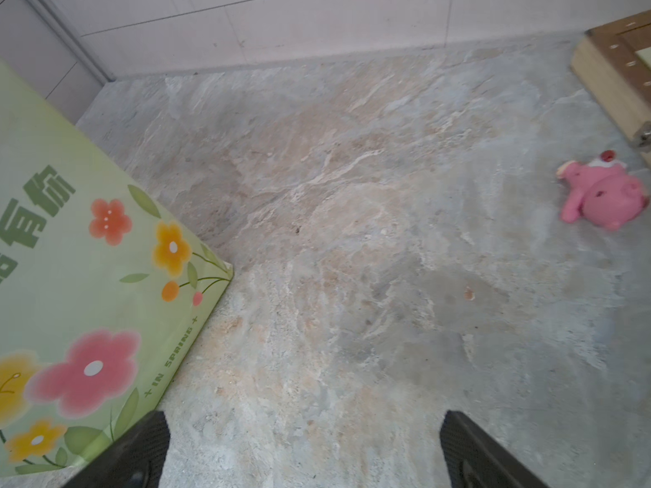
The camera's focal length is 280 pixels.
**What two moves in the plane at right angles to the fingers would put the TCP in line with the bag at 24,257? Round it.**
0.15 m to the left, 0.02 m up

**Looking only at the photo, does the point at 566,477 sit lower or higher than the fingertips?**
lower

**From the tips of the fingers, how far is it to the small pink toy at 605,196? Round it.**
roughly 0.27 m

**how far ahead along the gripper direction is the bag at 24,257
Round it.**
roughly 0.08 m

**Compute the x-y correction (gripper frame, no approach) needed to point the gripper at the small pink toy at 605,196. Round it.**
0.23 m to the right, 0.04 m up

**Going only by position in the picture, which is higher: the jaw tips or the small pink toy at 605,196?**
the small pink toy at 605,196

